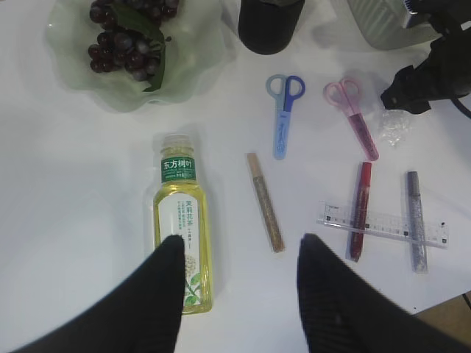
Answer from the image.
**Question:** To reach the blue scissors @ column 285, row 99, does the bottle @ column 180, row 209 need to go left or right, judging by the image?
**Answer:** right

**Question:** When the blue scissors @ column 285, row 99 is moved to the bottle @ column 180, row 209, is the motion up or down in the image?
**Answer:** down

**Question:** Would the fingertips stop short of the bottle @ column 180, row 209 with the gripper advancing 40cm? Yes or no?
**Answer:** no

